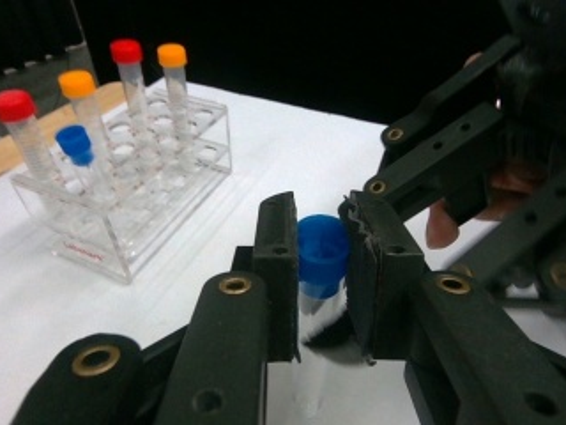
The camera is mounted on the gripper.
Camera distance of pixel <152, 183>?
Pixel <152, 183> sits about 10.8 in away.
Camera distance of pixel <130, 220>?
Pixel <130, 220> sits about 10.9 in away.
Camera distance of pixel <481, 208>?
Pixel <481, 208> sits about 6.3 in away.
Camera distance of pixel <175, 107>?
Pixel <175, 107> sits about 13.1 in away.
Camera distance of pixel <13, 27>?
Pixel <13, 27> sits about 75.6 in away.
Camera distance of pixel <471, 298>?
Pixel <471, 298> sits about 2.6 in away.
